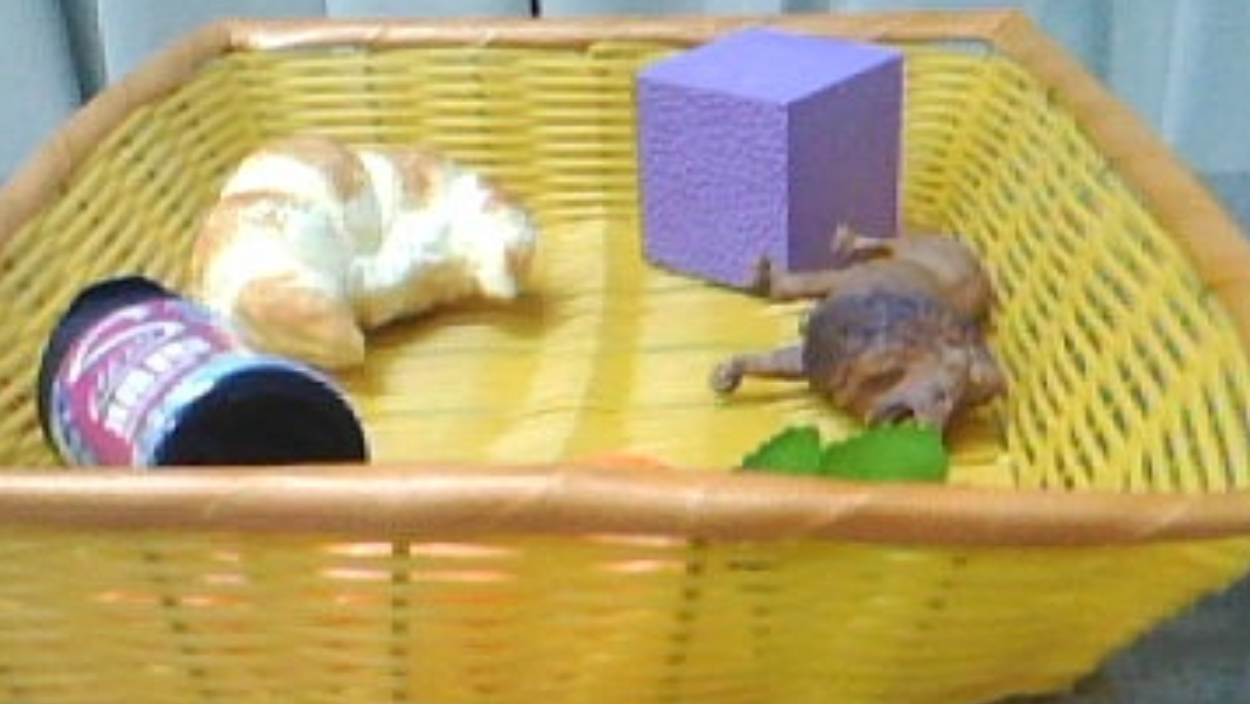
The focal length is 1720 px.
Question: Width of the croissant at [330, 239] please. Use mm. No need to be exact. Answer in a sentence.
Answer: In reality, the croissant at [330, 239] is 92 mm wide.

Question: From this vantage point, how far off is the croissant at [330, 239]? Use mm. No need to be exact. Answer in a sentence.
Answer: From the viewpoint of this photo, the croissant at [330, 239] is 480 mm away.

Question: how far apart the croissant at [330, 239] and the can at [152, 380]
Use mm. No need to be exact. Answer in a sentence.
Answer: In the real scene, the croissant at [330, 239] and the can at [152, 380] are separated by 142 mm, point to point.

